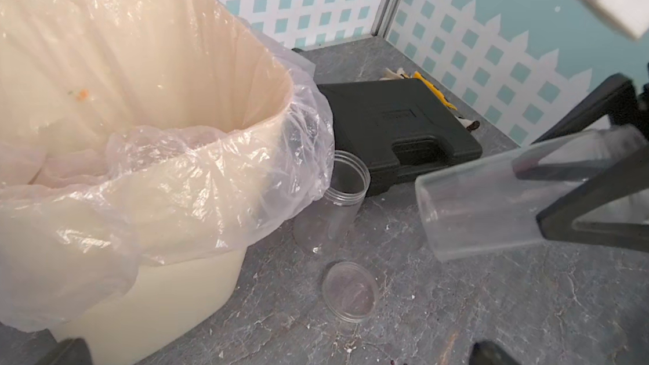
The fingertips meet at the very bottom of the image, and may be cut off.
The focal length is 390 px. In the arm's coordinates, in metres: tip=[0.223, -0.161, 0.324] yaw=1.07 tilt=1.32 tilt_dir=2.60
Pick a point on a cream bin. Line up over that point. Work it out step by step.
Cream bin: pixel (171, 306)
Where the gripper would land: below the image
Gap right in the image ≈ -0.052 m
Gap up in the image ≈ 0.118 m
Image right, in the arm's axes = (cos(yaw), sin(yaw)) = (cos(1.07), sin(1.07)) = (0.480, 0.877)
Image up, in the arm's axes = (-sin(yaw), cos(yaw)) = (-0.877, 0.480)
Move = gap right × image right + gap up × image up = -0.052 × (0.480, 0.877) + 0.118 × (-0.877, 0.480) = (-0.128, 0.011) m
Goal = tip + move = (0.223, -0.161) + (-0.128, 0.011) = (0.095, -0.150) m
Length of the move = √((-0.128)² + 0.011²) = 0.128 m
Lined up to begin with (within 0.02 m)? 0.128 ≥ 0.02, so no
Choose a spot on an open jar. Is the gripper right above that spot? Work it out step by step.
Open jar: pixel (335, 205)
Where the gripper would land: below the image
Gap right in the image ≈ 0.100 m
Gap up in the image ≈ 0.234 m
Image right, in the arm's axes = (cos(yaw), sin(yaw)) = (cos(1.07), sin(1.07)) = (0.480, 0.877)
Image up, in the arm's axes = (-sin(yaw), cos(yaw)) = (-0.877, 0.480)
Move = gap right × image right + gap up × image up = 0.100 × (0.480, 0.877) + 0.234 × (-0.877, 0.480) = (-0.157, 0.200) m
Goal = tip + move = (0.223, -0.161) + (-0.157, 0.200) = (0.066, 0.039) m
Length of the move = √((-0.157)² + 0.200²) = 0.254 m
Lined up (within 0.02 m)? 0.254 ≥ 0.02, so no
